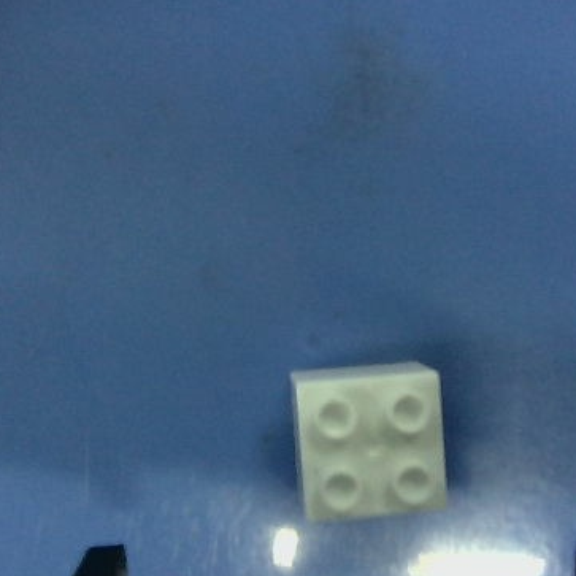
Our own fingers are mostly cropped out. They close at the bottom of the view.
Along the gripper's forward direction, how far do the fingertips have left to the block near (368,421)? 29 mm.
